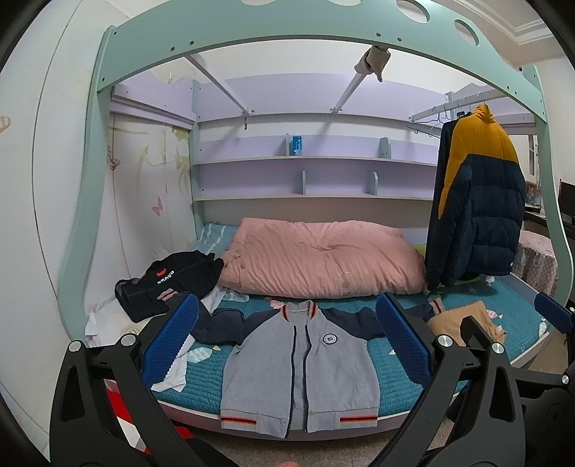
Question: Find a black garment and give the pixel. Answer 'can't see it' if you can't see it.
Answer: (169, 279)

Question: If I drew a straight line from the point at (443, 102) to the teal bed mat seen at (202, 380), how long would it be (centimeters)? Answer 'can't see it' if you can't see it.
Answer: 212.3

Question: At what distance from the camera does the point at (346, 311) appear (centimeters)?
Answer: 85.4

